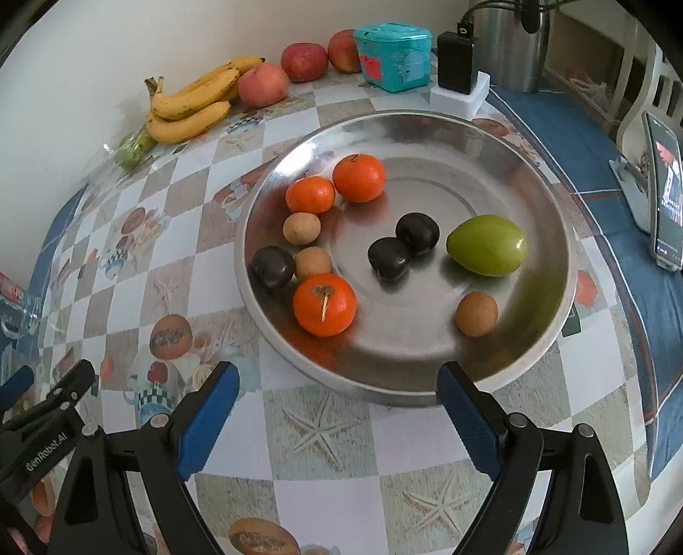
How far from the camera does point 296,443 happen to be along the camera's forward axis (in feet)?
0.464

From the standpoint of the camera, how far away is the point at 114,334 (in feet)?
0.672

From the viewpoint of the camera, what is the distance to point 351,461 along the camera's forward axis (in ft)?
0.433

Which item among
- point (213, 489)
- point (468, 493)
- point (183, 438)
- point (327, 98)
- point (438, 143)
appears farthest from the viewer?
point (327, 98)

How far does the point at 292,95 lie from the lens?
1.065 feet

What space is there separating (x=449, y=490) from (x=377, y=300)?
0.131 m

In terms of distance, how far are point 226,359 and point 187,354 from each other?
0.040 meters

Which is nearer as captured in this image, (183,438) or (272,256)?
(183,438)

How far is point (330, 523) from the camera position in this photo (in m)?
0.113

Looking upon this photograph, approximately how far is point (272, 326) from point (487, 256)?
0.130 m

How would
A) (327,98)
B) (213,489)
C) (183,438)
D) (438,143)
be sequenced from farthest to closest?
(327,98), (438,143), (213,489), (183,438)

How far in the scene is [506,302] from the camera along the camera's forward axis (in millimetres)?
153

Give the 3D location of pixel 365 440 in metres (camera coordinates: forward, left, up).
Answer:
(0.137, -0.014, -0.095)

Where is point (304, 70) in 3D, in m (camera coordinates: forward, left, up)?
(0.317, 0.053, 0.312)

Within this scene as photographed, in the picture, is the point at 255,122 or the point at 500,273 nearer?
the point at 500,273

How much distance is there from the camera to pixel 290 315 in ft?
0.535

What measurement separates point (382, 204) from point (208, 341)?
0.171 m

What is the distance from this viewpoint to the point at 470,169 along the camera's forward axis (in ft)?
0.667

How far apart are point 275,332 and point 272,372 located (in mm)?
41

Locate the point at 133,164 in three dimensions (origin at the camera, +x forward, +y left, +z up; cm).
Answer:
(34.9, 37.1, 21.0)

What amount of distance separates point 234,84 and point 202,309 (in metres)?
0.340

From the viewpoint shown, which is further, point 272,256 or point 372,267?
point 372,267

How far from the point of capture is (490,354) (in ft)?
0.437
